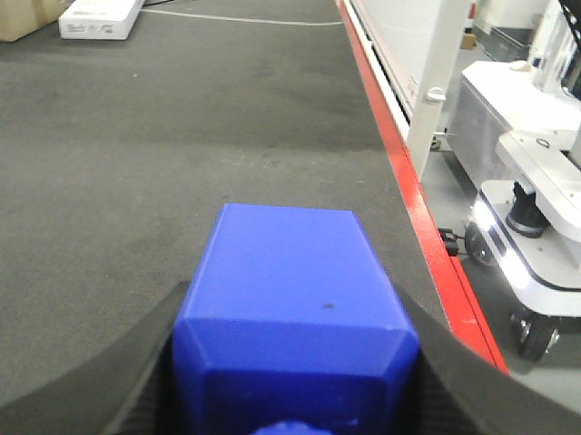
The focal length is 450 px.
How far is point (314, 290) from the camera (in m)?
0.096
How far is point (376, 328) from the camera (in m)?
0.086
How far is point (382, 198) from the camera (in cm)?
58.3
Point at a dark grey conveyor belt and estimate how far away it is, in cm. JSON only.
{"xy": [182, 136], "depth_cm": 68.9}
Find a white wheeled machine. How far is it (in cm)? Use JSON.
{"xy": [536, 207], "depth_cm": 120.2}
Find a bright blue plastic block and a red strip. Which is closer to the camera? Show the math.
Bright blue plastic block: pixel (291, 281), depth ≈ 9.9 cm
Red strip: pixel (408, 190), depth ≈ 59.9 cm
Depths: 9.9 < 59.9
Closer to the camera: bright blue plastic block
